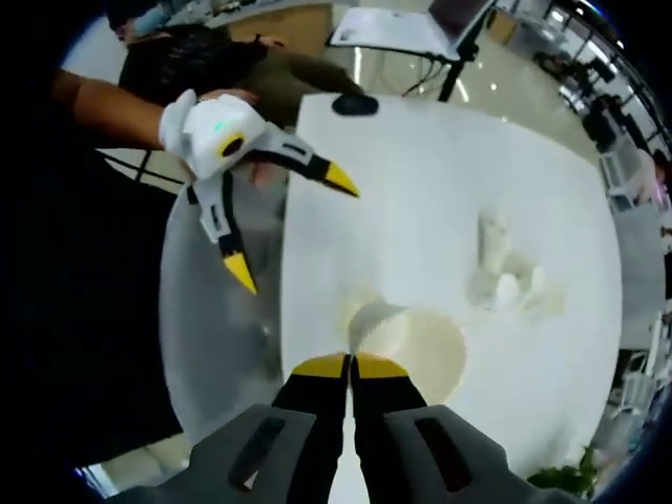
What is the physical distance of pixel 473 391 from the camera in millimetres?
298

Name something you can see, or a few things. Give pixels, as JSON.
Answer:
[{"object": "laptop", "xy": [404, 26]}, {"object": "held paper cup", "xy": [415, 349]}]

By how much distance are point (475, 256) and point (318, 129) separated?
0.383 meters

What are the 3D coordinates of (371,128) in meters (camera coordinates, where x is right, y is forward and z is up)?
(0.050, 0.396, 0.257)

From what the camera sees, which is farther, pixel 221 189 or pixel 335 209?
pixel 335 209

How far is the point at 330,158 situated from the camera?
38.0 cm

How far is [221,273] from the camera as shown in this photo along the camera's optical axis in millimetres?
295

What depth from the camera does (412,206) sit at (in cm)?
36.2

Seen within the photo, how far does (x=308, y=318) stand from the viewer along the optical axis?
32.5 cm

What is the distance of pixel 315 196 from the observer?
1.193 feet

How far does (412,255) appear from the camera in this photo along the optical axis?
34.5cm

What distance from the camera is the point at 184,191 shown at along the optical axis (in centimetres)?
21.3

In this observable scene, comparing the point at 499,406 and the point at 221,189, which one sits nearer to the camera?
the point at 221,189

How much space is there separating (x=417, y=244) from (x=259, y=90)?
2.373 feet

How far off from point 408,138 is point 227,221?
0.374m

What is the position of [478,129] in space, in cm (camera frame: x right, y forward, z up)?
(31.9, 40.6, 30.5)

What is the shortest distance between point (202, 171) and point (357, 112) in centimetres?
37.2

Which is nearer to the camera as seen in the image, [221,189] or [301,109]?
[221,189]
